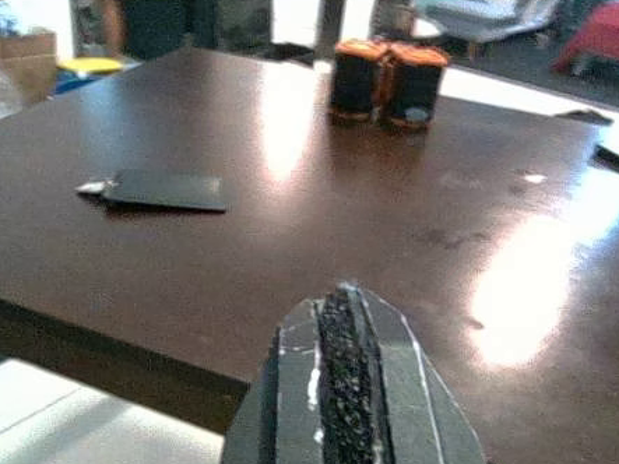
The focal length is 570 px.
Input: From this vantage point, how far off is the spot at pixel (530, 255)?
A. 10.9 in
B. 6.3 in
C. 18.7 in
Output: C
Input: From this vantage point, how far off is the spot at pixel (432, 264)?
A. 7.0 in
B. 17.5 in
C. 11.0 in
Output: B
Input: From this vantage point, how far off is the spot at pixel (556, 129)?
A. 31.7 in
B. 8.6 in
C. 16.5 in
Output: A
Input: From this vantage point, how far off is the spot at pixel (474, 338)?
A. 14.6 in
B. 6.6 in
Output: A
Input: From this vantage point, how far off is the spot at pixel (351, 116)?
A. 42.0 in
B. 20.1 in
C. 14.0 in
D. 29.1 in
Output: D
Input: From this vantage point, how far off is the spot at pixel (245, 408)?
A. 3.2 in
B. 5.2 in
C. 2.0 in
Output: A
